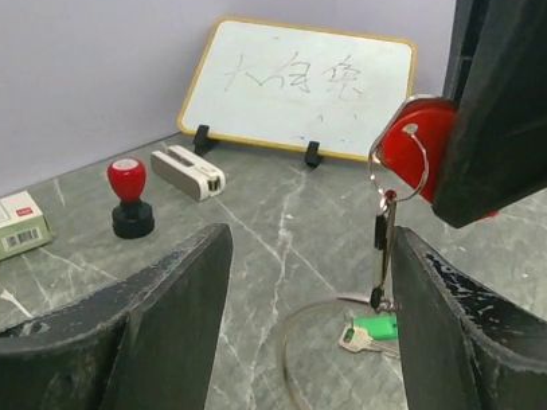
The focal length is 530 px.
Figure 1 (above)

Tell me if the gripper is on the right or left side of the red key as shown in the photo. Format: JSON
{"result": "left"}
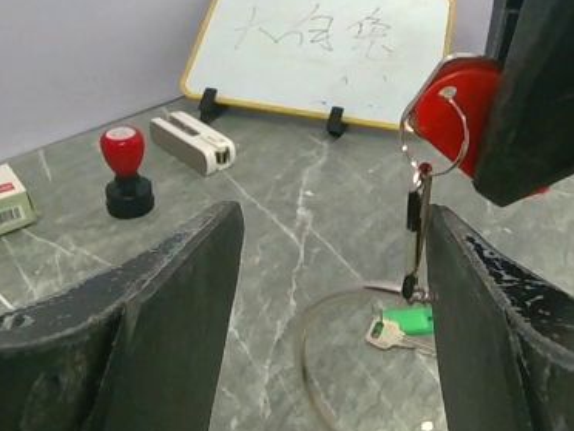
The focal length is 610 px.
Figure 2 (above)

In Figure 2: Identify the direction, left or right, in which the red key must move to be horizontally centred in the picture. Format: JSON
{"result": "left"}
